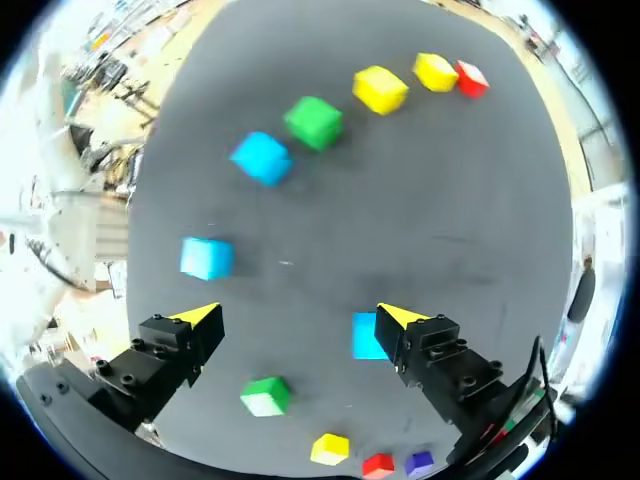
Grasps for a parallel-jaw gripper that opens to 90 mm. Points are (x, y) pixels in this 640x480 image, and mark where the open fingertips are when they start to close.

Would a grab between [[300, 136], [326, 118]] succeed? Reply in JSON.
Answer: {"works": false, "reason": "too_narrow"}

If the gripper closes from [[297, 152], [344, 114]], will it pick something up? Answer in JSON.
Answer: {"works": true}

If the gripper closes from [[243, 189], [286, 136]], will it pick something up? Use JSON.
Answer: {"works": true}

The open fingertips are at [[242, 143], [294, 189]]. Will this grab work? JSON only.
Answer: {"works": true}

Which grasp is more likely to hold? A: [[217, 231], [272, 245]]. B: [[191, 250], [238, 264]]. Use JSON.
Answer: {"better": "B", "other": "finger_hits_object"}

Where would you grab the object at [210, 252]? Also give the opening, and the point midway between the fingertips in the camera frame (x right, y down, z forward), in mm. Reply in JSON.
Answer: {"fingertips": [[205, 225], [220, 290]], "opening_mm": 61, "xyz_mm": [-84, 22, 176]}

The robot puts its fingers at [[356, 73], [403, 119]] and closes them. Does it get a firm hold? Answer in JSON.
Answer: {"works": true}

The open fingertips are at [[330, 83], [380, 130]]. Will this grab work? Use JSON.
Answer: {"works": false, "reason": "misses"}

